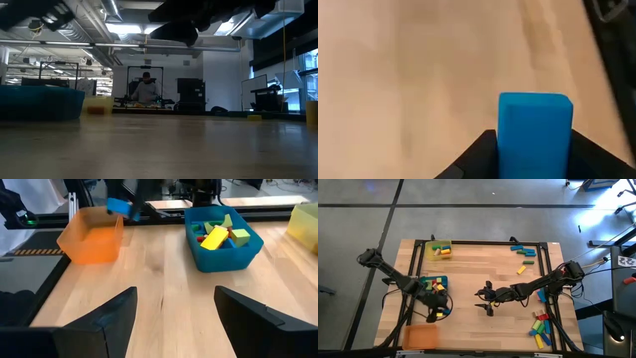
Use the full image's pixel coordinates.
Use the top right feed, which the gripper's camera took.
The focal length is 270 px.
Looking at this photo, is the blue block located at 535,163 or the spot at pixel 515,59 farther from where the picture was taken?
spot at pixel 515,59
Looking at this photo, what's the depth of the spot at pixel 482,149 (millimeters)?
84
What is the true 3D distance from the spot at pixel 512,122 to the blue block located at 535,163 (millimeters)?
15
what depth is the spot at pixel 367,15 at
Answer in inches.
11.1
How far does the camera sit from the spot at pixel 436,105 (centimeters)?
26.0
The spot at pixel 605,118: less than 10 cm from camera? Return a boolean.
False
